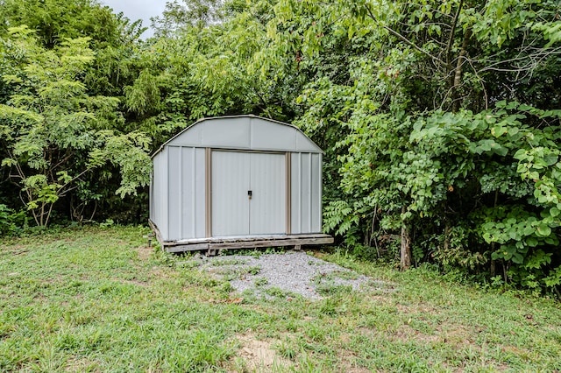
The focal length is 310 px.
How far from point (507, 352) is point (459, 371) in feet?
1.78

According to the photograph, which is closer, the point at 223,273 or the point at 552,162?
the point at 552,162

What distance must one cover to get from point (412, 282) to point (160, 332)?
3.12 m

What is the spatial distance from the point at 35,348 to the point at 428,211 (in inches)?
168

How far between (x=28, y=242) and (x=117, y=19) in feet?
20.9

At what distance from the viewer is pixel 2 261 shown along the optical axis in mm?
4324

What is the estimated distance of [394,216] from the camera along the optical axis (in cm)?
487

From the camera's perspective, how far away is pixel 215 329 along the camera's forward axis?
236cm

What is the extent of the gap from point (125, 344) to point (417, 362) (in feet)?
6.32

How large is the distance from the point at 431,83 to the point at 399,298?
9.90 feet

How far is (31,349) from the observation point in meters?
1.99

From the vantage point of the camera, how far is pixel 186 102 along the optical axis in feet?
27.5

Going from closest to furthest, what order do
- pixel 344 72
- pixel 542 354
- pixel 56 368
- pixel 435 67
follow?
pixel 56 368, pixel 542 354, pixel 435 67, pixel 344 72

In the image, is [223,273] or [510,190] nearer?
[510,190]

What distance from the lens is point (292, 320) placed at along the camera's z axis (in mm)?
2633

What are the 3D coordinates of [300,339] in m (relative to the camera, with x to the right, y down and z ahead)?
(0.14, 1.11, 2.26)

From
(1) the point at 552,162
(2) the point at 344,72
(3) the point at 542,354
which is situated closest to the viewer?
(3) the point at 542,354

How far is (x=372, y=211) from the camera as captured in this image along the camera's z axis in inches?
222

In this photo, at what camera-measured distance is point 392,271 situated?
4586 millimetres

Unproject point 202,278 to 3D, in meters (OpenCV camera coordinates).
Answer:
(-0.94, 1.11, 3.75)

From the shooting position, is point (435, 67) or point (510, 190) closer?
point (510, 190)

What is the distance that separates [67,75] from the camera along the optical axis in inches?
254

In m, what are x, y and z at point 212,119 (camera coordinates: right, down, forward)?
(-1.13, -1.11, 5.20)
